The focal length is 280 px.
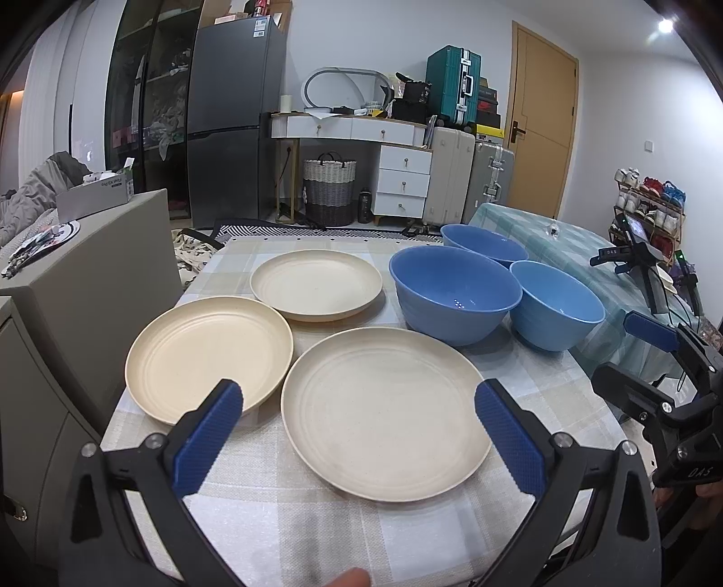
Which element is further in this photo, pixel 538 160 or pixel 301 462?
pixel 538 160

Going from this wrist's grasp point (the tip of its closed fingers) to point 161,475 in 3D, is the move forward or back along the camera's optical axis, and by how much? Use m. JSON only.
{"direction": "back", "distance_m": 0.084}

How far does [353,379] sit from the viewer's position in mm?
275

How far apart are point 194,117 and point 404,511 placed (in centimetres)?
196.6

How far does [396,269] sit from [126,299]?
0.467m

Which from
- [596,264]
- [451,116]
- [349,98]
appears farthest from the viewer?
[349,98]

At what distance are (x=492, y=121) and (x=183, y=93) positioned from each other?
86.15 inches

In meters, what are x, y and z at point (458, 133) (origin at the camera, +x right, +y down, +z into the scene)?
(0.653, -1.088, 1.499)

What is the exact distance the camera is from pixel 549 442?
0.199ft

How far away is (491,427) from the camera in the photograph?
0.296ft

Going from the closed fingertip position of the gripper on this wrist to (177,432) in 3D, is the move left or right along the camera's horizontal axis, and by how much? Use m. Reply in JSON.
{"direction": "left", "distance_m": 0.057}

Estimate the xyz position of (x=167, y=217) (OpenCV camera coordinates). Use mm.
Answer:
(-444, -190, 513)

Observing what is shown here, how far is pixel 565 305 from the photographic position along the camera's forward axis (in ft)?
1.184

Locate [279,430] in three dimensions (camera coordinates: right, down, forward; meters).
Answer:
(-0.071, 0.117, 0.222)

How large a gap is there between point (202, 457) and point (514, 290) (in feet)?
1.138

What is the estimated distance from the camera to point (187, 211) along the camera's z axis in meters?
1.610

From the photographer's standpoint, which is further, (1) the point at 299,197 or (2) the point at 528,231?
(1) the point at 299,197

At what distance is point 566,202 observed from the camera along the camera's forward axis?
2301 mm

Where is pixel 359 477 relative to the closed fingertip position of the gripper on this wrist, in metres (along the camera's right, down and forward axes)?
(0.000, 0.102, 0.051)

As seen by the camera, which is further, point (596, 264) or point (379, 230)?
point (379, 230)

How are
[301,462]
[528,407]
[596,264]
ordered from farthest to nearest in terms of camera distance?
[596,264] > [528,407] > [301,462]

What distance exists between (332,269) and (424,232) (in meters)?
1.513

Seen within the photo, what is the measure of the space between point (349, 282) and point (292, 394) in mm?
252

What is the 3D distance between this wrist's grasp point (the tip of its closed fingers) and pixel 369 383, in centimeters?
15.2

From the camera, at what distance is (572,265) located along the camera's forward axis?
428 millimetres

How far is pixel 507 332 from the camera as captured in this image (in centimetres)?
37.2

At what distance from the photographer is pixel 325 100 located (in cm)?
164.7
